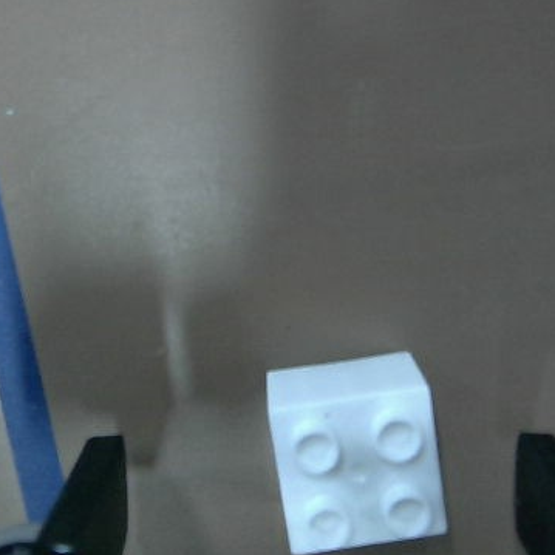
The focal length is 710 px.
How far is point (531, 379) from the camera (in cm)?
16.1
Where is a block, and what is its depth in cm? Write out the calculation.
Position in the image: (359, 473)
Edges: (276, 465), (438, 441)
Size in the image = sqrt((438 - 276)**2 + (465 - 441)**2) = 164 px
True size ~ 3.3 cm
Distance = focal length * true size / size in the image = 710 * 3.3 / 164 = 14.3 cm
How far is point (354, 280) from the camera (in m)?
0.158
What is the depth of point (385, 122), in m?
0.152
